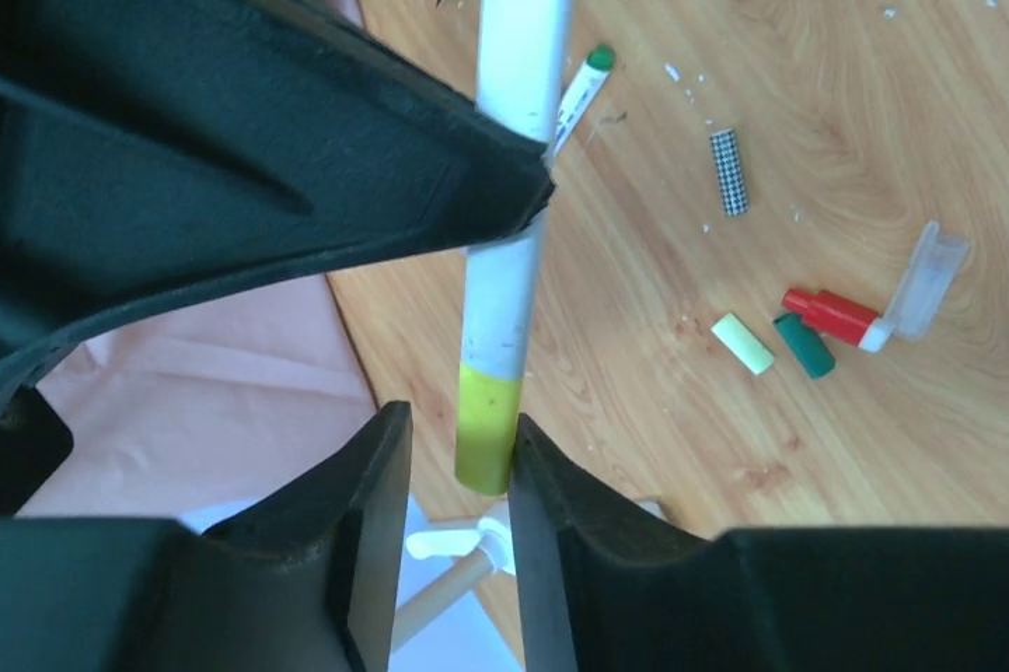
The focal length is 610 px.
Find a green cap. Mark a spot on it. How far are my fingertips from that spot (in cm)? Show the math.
Where the fingertips would meet: pixel (456, 417), depth ≈ 14.9 cm
Green cap: pixel (800, 336), depth ≈ 26.2 cm
Forward = object depth − fingertip depth = 26.2 − 14.9 = 11.3 cm
Right of the fingertips ≈ 15.0 cm
Down from the fingertips ≈ -2.1 cm
Distance = √(forward² + right² + down²) = √(11.3² + 15.0² + (-2.1)²) = 18.9 cm
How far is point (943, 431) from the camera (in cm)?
24.5
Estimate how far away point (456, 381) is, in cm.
49.5
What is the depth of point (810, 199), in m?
0.24
